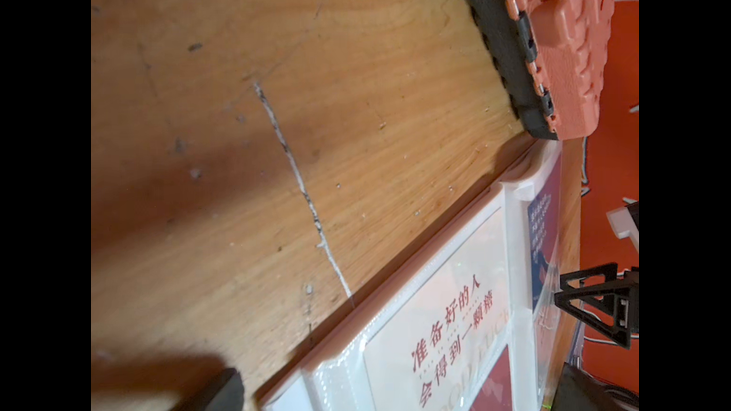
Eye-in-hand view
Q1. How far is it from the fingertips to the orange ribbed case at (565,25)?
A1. 190 millimeters

